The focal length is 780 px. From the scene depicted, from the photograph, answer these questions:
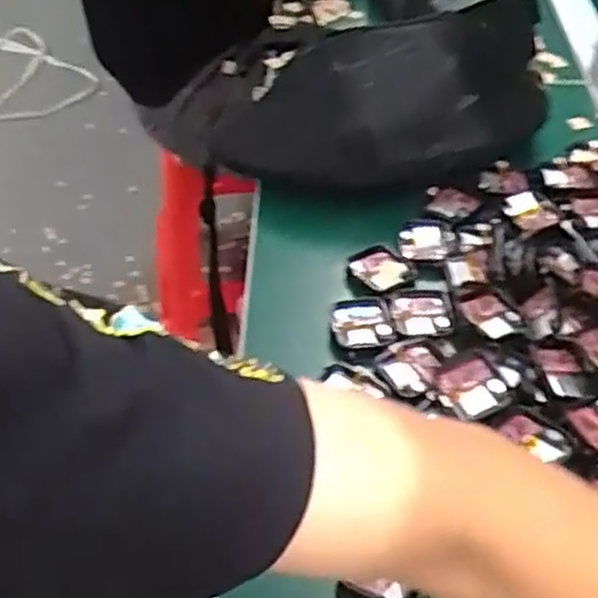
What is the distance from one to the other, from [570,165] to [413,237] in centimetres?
14.9

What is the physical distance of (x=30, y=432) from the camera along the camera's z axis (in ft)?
0.733

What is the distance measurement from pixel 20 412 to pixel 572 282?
1.257 ft

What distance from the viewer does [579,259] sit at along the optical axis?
51.6 cm

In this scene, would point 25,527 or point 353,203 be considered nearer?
point 25,527

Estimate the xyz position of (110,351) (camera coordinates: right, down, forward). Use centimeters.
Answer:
(-5.9, 1.7, 24.4)

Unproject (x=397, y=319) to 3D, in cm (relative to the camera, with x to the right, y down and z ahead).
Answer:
(6.4, 1.3, 50.5)

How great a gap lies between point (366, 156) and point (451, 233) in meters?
0.083

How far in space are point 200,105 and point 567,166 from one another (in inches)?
24.59

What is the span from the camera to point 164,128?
3.972ft

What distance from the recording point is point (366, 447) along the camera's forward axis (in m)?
0.273

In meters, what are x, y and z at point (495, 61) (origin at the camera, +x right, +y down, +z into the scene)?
(0.157, -0.189, 0.625)

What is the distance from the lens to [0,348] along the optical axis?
209 millimetres

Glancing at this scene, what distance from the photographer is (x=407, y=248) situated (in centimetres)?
55.2

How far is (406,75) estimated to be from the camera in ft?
2.006

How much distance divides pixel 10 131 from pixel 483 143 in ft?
6.244

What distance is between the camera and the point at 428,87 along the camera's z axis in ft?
1.954

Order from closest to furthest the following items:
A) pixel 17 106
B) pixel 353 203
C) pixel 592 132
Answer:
pixel 353 203 < pixel 592 132 < pixel 17 106

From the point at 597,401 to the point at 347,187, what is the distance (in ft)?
0.805

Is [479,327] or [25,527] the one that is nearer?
[25,527]

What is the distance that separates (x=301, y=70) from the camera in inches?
25.92

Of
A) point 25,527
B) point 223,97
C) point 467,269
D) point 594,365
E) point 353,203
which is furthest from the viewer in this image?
point 223,97
